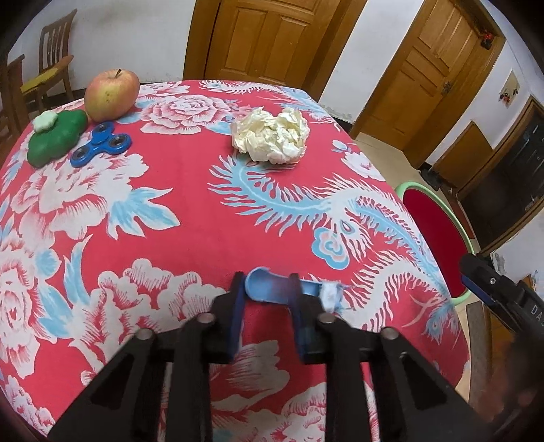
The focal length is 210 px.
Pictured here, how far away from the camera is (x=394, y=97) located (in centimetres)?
135.0

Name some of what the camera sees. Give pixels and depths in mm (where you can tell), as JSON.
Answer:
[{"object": "bin", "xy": [428, 218], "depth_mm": 371}, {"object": "small blue plastic scoop", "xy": [268, 289], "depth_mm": 124}, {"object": "green toy", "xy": [54, 139]}, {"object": "apple", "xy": [110, 94]}, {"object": "red flowered tablecloth", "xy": [204, 204], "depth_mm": 154}, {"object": "blue fidget spinner", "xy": [102, 145], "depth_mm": 149}]

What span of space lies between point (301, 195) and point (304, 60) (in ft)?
5.184

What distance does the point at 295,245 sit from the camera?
0.156 metres

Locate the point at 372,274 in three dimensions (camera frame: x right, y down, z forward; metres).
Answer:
(0.088, 0.042, 0.160)

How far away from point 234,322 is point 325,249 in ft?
0.337

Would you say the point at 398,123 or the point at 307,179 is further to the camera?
the point at 398,123

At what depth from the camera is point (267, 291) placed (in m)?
0.123

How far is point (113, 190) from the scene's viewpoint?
136mm

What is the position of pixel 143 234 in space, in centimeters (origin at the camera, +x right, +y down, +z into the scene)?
(-8.7, 0.7, 12.7)

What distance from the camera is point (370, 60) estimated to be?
0.958m

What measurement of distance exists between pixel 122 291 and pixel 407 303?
228 mm

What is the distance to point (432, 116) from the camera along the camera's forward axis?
1399mm

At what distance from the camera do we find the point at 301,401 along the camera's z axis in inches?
3.72

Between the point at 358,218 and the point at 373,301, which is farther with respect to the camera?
the point at 358,218

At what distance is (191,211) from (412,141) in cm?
239.4

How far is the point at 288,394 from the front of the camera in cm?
9.6

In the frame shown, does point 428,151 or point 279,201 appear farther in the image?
point 428,151
